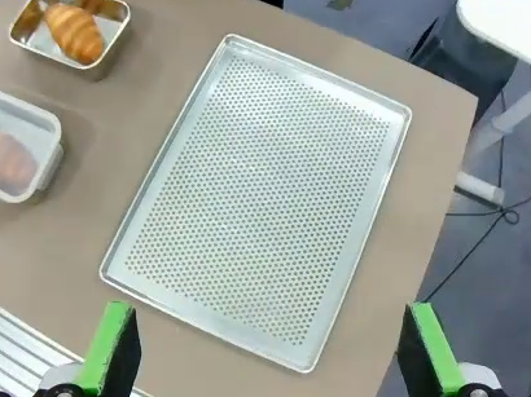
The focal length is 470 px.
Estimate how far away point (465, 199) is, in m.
1.597
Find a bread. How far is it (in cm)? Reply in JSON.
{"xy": [74, 29], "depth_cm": 64.1}
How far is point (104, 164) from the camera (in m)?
0.637
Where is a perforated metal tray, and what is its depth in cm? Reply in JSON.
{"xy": [246, 226], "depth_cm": 62.3}
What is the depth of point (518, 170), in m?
1.636
